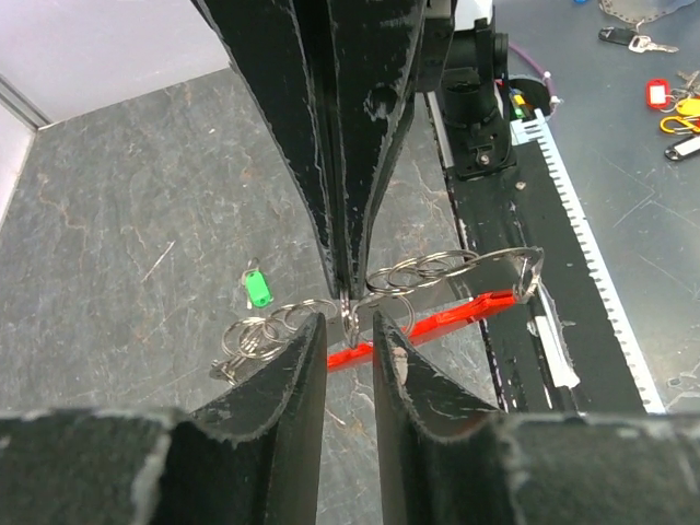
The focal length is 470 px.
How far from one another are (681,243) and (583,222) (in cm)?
9.0

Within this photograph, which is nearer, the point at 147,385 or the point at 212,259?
the point at 147,385

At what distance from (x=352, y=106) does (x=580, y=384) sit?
388 mm

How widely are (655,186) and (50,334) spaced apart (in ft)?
2.461

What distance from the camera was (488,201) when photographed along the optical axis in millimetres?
536

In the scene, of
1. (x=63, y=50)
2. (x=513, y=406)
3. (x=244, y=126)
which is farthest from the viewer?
(x=63, y=50)

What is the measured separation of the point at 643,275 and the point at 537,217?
0.117 meters

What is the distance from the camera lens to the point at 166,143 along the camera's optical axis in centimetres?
75.5

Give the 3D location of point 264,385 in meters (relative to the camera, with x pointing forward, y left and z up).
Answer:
(0.091, 0.017, -0.024)

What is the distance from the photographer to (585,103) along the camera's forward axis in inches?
22.27

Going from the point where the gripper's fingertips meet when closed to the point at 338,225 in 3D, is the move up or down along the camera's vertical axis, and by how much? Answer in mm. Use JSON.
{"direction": "up", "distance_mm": 30}

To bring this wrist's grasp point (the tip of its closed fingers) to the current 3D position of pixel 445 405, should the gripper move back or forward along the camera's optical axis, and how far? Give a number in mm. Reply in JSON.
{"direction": "back", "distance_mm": 70}

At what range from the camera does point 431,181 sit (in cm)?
57.5

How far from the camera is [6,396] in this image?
59.3 cm

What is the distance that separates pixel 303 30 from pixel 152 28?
821mm

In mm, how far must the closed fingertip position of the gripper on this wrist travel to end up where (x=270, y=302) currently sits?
416

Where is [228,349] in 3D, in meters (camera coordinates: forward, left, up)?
(0.536, 0.138, -0.098)

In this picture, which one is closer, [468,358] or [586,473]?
[586,473]

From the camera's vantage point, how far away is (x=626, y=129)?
0.531m

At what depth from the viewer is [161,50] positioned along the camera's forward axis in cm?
82.0

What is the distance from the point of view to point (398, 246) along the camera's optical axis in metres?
0.543

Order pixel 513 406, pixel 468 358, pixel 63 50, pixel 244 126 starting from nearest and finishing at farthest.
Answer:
pixel 513 406
pixel 468 358
pixel 244 126
pixel 63 50

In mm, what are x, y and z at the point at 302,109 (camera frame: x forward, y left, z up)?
(124, 12, 40)

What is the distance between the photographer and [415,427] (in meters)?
0.065

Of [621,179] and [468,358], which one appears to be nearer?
[468,358]

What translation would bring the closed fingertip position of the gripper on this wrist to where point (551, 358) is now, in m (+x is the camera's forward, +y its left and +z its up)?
(0.286, -0.188, -0.070)

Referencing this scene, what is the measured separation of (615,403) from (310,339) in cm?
38.2
